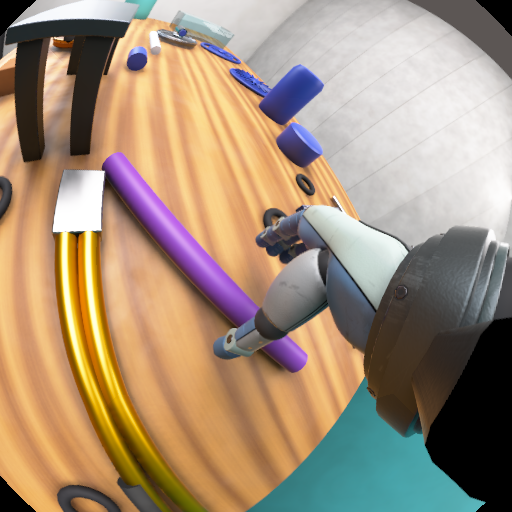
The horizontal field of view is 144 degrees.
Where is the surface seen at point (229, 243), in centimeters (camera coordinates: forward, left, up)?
(22.2, 2.9, 1.4)

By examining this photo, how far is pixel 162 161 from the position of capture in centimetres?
20.6

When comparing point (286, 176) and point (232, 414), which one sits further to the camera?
point (286, 176)

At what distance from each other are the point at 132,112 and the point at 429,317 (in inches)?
13.69

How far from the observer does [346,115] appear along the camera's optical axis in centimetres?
120.1

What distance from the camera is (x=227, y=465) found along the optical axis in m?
0.11

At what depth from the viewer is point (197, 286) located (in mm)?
166

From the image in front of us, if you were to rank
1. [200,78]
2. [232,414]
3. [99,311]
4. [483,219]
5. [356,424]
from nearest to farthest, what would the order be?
[99,311] → [232,414] → [200,78] → [483,219] → [356,424]

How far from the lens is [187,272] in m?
0.16

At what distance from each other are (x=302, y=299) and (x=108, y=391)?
5.22 inches

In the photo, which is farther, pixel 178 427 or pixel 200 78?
pixel 200 78

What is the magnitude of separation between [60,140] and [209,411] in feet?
1.04

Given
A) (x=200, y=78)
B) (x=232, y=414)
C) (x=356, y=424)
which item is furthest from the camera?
(x=356, y=424)

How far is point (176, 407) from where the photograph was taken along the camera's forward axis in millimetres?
121

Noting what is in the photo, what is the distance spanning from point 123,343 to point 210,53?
1.02m

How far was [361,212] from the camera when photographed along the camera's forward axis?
4.328 feet

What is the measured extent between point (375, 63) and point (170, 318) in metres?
1.98

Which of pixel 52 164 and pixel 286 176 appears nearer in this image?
pixel 52 164

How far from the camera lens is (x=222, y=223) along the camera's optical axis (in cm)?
22.7

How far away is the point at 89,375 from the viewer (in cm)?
8.2

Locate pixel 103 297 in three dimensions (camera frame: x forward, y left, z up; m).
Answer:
(0.115, 0.109, -0.030)

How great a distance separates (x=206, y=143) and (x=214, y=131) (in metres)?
0.05

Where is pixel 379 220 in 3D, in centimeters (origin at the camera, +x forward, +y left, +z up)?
(123.1, -86.7, 24.9)
